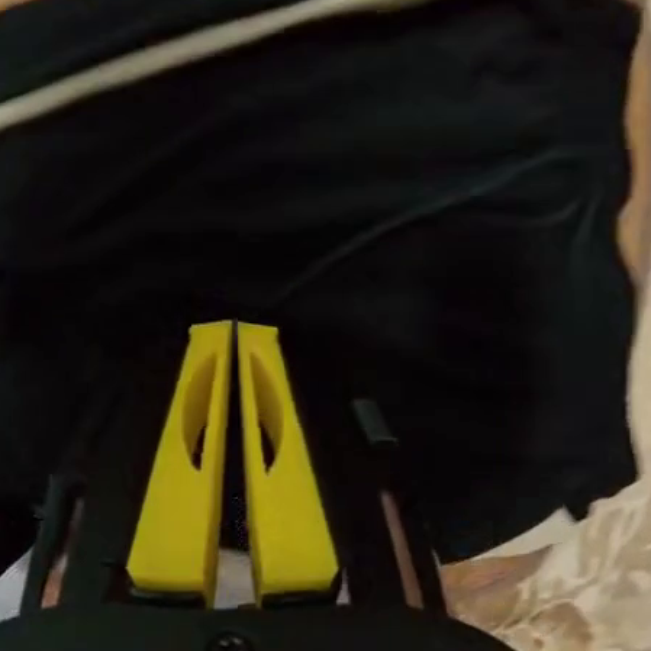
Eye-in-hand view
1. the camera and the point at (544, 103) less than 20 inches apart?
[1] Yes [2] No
1
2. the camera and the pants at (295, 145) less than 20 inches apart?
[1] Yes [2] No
1
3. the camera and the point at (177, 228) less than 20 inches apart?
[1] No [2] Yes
2
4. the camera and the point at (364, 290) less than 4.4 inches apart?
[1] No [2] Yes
1
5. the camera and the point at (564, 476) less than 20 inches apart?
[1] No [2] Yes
2
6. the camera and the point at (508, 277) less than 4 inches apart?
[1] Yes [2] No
2
